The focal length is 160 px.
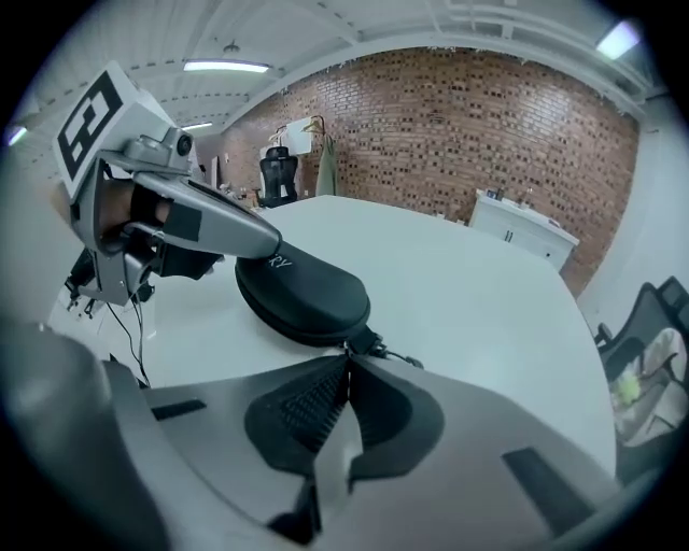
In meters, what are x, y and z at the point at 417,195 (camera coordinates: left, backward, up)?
(-0.826, -1.710, 0.940)

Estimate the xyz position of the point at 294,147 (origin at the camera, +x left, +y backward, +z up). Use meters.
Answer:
(0.708, -1.828, 1.736)

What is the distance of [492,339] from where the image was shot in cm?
12.8

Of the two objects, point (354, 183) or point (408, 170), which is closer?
point (408, 170)

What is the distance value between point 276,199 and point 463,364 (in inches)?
90.20

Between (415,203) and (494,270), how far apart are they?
185.6 cm

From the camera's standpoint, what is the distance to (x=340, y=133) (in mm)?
1798

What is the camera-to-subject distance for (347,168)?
204.1 centimetres

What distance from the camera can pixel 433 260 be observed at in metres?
0.248

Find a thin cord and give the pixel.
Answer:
[403,357]

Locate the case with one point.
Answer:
(308, 292)

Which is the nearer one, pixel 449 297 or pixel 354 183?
pixel 449 297

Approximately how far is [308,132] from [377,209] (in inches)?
80.39

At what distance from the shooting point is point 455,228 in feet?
1.202

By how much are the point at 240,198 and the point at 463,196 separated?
4655 mm

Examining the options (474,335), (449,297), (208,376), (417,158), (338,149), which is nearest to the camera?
(208,376)

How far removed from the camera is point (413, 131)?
1.342m

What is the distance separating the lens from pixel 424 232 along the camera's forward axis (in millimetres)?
338

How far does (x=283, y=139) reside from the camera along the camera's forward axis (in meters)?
1.761
